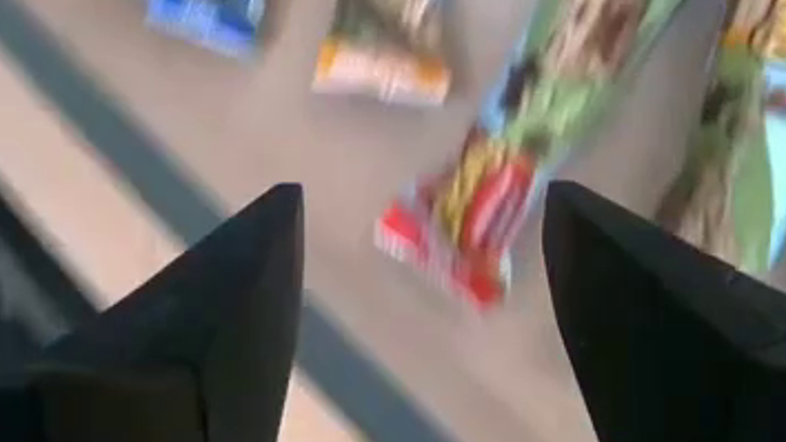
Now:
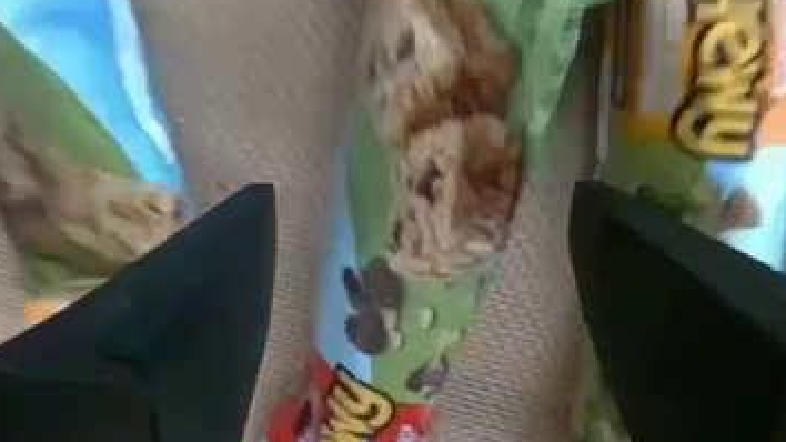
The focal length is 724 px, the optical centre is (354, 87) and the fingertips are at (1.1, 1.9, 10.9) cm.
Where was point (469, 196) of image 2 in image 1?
[600, 30]
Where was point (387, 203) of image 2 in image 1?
[551, 21]
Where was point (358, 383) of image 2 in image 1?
[490, 139]
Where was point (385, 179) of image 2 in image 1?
[555, 6]
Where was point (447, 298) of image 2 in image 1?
[565, 91]
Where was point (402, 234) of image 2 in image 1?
[553, 41]
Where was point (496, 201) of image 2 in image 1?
[616, 39]
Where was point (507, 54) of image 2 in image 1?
out of view
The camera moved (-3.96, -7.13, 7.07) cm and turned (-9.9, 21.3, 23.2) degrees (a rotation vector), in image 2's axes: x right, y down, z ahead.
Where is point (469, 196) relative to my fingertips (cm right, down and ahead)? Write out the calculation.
Same point in image 1: (600, 30)
Lens distortion: small
With the camera's turn undone = (600, 30) rotated by (9.9, -21.3, -23.2) degrees = (265, -130)
Parallax in y = -130 − 196 = -326 px
Pixels from centre = -130 − 87 = -217 px
Depth = (focal length × move down − pixels from centre × move ahead) ÷ parallax = (724 × (-7.13) − (-217) × 7.07) ÷ (-326) = (-5162.12 − (-1534.19)) ÷ (-326) = -3627.93 ÷ (-326) = 11.1 cm
Right of the camera = (x − centre x) × depth ÷ focal length = (469 − 354) × 11.1 ÷ 724 = 1.8 cm
Down from the camera = (y − centre y) × depth ÷ focal length = (196 − 87) × 11.1 ÷ 724 = 1.7 cm
Offset = (right, down, depth) − fingertips = (1.8, 1.7, 11.1) − (1.1, 1.9, 10.9) = (0.7, -0.2, 0.2) cm
Between the fingers? yes
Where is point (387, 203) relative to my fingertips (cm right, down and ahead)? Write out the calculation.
Same point in image 1: (551, 21)
Lens distortion: small
With the camera's turn undone = (551, 21) rotated by (9.9, -21.3, -23.2) degrees = (217, -123)
Parallax in y = -123 − 203 = -326 px
Pixels from centre = -123 − 87 = -210 px
Depth = (focal length × move down − pixels from centre × move ahead) ÷ parallax = (724 × (-7.13) − (-210) × 7.07) ÷ (-326) = (-5162.12 − (-1484.7)) ÷ (-326) = -3677.42 ÷ (-326) = 11.3 cm
Right of the camera = (x − centre x) × depth ÷ focal length = (387 − 354) × 11.3 ÷ 724 = 0.5 cm
Down from the camera = (y − centre y) × depth ÷ focal length = (203 − 87) × 11.3 ÷ 724 = 1.8 cm
Offset = (right, down, depth) − fingertips = (0.5, 1.8, 11.3) − (1.1, 1.9, 10.9) = (-0.6, -0.1, 0.4) cm
Between the fingers? yes
